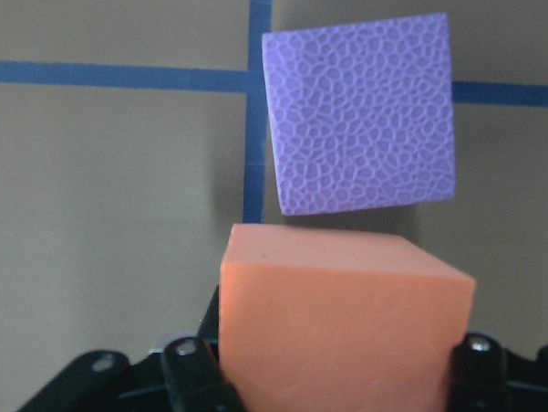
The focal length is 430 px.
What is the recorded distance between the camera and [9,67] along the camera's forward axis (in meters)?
0.196

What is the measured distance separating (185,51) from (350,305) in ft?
0.464

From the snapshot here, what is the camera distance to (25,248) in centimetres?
21.2

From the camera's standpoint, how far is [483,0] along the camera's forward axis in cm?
18.8

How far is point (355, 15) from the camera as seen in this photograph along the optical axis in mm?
190

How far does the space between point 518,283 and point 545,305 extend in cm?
2.0

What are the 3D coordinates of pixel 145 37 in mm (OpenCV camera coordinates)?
(-58, -76, 193)

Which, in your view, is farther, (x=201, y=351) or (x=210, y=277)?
(x=210, y=277)

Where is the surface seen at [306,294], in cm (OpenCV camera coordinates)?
(0.8, 2.2, 10.8)

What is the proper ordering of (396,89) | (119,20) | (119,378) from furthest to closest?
(119,20), (396,89), (119,378)

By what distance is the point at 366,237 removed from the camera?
0.164 meters

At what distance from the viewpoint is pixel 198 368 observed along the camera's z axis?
99mm

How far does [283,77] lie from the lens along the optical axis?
5.26 inches

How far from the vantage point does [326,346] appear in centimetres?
11.0

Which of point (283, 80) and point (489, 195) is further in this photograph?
point (489, 195)

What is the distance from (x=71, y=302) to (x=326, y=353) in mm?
158

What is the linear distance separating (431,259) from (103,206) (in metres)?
0.153

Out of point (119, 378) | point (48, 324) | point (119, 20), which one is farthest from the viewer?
point (48, 324)

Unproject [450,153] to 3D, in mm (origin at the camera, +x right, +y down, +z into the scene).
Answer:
(58, -17, 137)

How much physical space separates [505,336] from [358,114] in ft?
0.515

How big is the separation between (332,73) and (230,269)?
69 mm

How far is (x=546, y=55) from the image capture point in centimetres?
19.1
